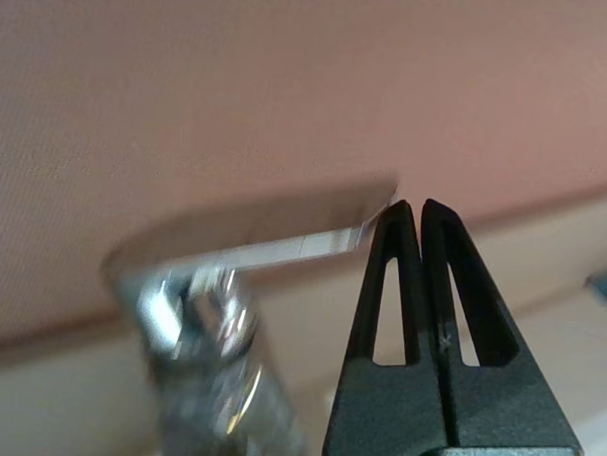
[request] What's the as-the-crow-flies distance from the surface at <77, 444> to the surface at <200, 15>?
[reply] 21.5cm.
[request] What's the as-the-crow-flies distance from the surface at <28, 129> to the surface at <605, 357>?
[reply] 34.8cm.
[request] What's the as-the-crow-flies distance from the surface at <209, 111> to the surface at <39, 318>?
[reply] 11.8cm.
